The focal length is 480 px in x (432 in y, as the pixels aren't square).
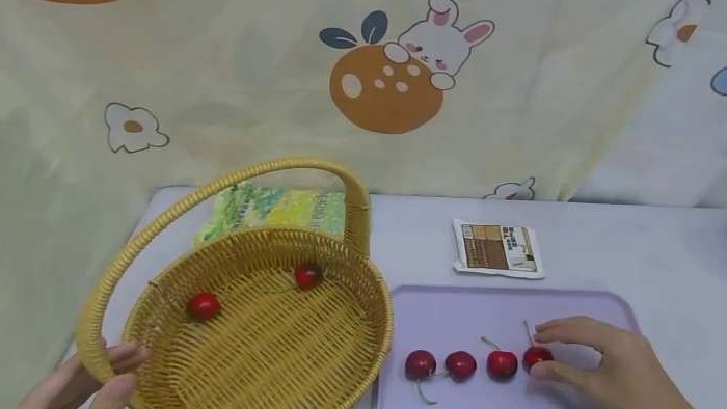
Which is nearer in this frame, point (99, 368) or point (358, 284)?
point (99, 368)

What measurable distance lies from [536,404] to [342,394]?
0.659 ft

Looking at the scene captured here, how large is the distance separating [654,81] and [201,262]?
0.573 metres

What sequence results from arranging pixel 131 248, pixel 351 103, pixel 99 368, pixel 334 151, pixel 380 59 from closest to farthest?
pixel 131 248
pixel 99 368
pixel 380 59
pixel 351 103
pixel 334 151

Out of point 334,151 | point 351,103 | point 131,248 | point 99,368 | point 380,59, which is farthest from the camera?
point 334,151

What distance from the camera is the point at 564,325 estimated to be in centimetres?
46.9

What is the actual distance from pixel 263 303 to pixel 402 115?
0.295 m

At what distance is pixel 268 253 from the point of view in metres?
0.603

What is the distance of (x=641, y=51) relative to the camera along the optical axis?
501 millimetres

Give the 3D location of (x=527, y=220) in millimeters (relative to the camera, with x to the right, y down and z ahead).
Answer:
(234, 26, 674)

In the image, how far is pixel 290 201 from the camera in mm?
679

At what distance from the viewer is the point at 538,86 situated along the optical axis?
0.540 metres

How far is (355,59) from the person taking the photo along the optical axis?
525mm

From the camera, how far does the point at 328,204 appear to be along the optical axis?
0.671 m

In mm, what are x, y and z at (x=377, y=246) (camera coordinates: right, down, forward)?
(21, 63, 665)

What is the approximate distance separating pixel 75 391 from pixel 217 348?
6.72 inches

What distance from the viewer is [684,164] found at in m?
0.637

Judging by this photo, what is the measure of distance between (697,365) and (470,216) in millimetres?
333

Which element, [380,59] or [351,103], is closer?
[380,59]

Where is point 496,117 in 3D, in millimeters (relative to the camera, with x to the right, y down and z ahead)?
(162, -118, 573)

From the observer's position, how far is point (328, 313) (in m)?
0.580

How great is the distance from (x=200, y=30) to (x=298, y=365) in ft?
1.314

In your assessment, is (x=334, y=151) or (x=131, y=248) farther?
(x=334, y=151)
